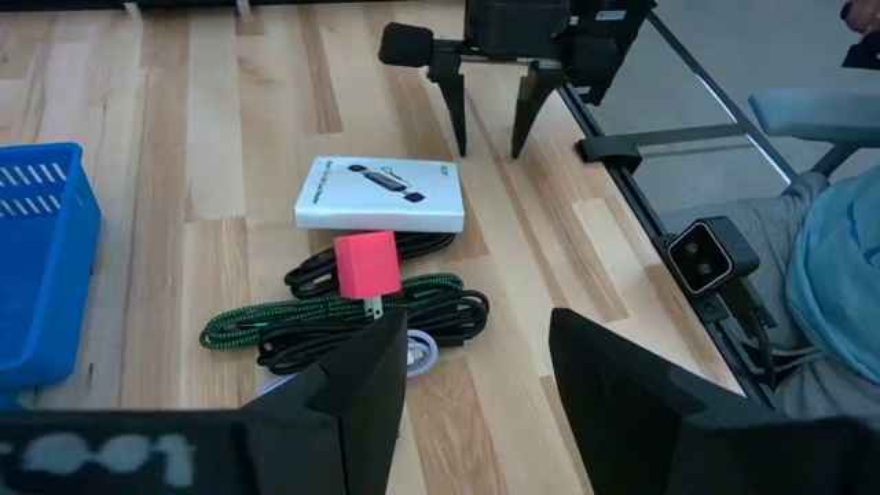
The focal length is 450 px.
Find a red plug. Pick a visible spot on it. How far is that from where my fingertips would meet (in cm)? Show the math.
Where the fingertips would meet: pixel (484, 329), depth ≈ 11.0 cm
Red plug: pixel (367, 266), depth ≈ 27.2 cm
Ahead = object depth - fingertip depth = 27.2 - 11.0 = 16.2 cm
Right of the fingertips ≈ -5.6 cm
Down from the fingertips ≈ -1.0 cm
Straight-line distance = sqrt(ahead^2 + right^2 + down^2) = sqrt(16.2^2 + (-5.6)^2 + (-1.0)^2) = 17.2 cm
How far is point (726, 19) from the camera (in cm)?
251.5
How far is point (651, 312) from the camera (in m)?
0.338
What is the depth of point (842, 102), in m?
0.749
